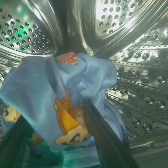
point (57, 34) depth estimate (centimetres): 22.4
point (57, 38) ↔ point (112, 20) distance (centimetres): 11.7
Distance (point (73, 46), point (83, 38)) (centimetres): 2.8
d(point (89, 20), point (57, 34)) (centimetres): 6.8
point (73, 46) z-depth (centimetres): 25.6
